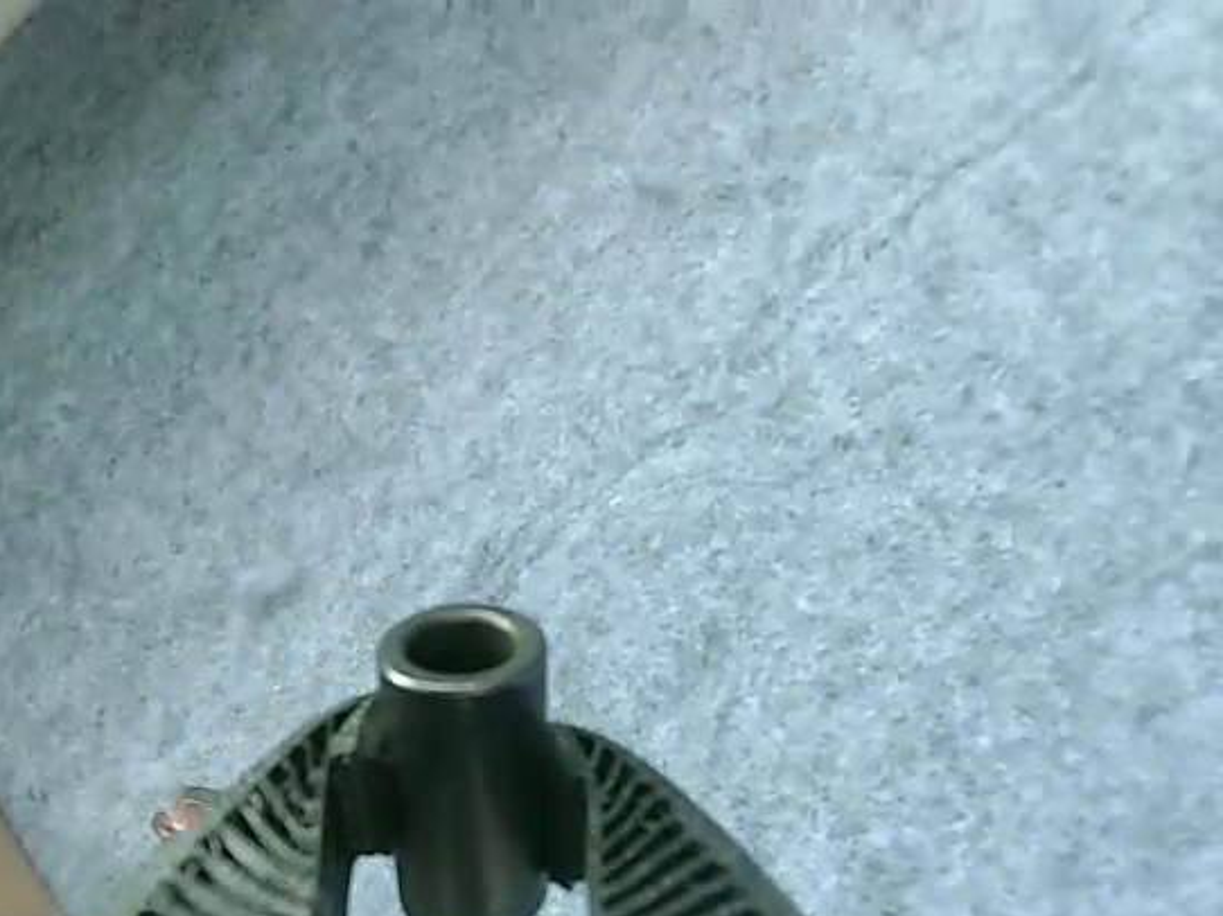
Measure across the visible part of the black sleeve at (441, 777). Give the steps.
Actual size ≈ 2.4 cm
Endpoints: (352, 795), (562, 753)
Size in the image = √((562 − 352)² + (795 − 753)²) = 214 px
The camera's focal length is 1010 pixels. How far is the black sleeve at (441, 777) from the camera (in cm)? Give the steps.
Distance = focal length × actual size ÷ size in the image = 1010 × 2.4 ÷ 214 = 11.3 cm
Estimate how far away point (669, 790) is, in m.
0.11
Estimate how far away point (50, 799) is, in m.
0.24
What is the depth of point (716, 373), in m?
0.21
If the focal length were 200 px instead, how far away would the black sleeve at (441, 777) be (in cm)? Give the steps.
Distance = focal length × actual size ÷ size in the image = 200 × 2.4 ÷ 214 = 2.2 cm
